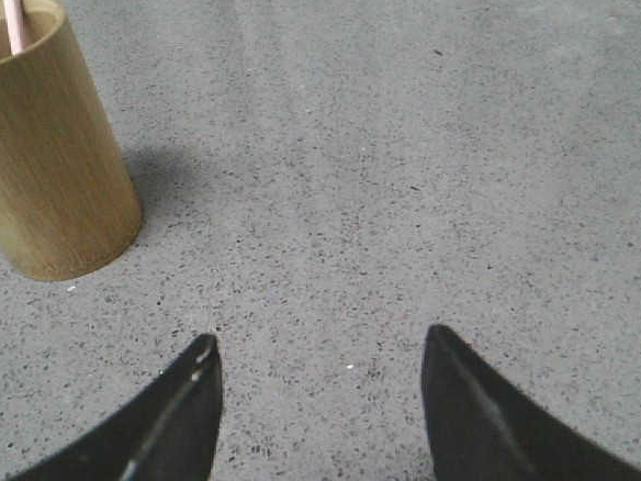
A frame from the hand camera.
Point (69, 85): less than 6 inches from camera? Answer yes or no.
No
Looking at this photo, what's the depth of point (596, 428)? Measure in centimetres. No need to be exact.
24 centimetres
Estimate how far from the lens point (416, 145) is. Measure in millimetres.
375 millimetres
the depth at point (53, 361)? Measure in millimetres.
270 millimetres
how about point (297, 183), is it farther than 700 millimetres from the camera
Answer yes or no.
No
